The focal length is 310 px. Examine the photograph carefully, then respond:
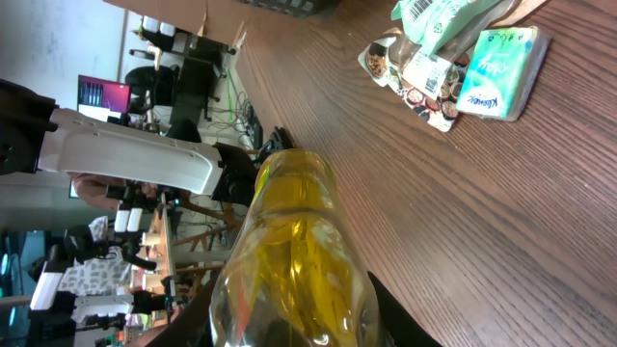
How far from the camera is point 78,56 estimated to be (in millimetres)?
3592

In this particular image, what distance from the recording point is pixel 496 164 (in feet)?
0.940

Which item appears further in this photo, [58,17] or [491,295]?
[58,17]

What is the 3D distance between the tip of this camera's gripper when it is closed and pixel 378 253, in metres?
0.321

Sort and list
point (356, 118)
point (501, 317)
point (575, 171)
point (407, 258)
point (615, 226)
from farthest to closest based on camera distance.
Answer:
point (356, 118) > point (407, 258) > point (501, 317) > point (575, 171) > point (615, 226)

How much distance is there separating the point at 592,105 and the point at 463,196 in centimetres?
12.2

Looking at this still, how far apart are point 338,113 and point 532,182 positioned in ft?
0.960

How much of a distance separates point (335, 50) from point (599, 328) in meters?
0.461

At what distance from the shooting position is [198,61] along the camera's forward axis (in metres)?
3.553

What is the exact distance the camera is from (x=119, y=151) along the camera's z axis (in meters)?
0.377

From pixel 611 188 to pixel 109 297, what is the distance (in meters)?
1.446

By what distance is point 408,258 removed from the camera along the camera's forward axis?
35.6cm

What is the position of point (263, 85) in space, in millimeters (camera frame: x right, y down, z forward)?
(-102, -211, 761)

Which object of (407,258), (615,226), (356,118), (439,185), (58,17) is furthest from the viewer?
(58,17)

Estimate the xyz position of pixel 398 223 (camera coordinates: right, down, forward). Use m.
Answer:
(0.111, 0.061, 0.374)

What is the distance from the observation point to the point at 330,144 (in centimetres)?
50.8

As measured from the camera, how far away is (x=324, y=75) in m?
0.543

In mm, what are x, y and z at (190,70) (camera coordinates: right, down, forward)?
(-1345, -1182, 3636)

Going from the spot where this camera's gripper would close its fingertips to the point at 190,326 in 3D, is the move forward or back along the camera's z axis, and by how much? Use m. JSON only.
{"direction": "back", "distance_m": 0.033}

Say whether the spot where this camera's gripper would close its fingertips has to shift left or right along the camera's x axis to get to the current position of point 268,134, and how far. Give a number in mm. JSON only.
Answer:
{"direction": "left", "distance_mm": 84}

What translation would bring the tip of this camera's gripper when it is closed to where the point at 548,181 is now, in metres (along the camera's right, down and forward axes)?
(0.197, -0.027, 0.156)

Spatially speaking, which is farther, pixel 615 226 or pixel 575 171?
pixel 575 171

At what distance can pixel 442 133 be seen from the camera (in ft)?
1.107

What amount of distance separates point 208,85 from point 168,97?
1.883ft

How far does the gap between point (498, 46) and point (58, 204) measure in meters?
3.728

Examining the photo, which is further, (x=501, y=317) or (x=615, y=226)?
(x=501, y=317)

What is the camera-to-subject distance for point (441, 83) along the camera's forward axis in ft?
1.009
